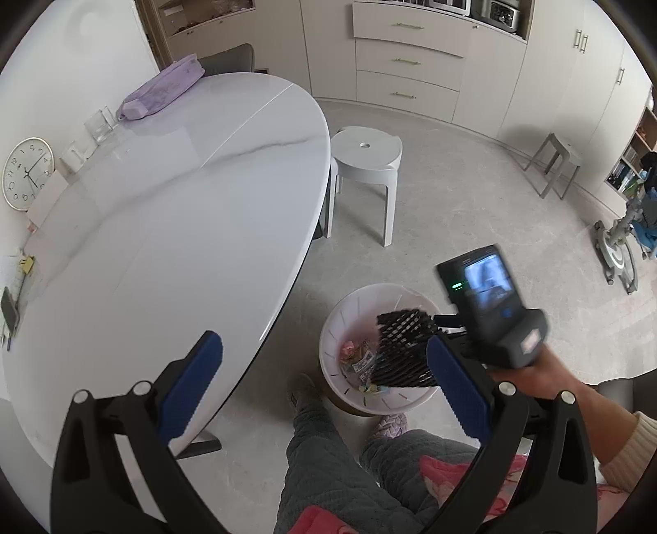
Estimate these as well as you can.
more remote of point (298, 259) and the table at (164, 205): The table at (164, 205).
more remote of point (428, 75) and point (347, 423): Point (428, 75).
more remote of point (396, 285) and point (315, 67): Point (315, 67).
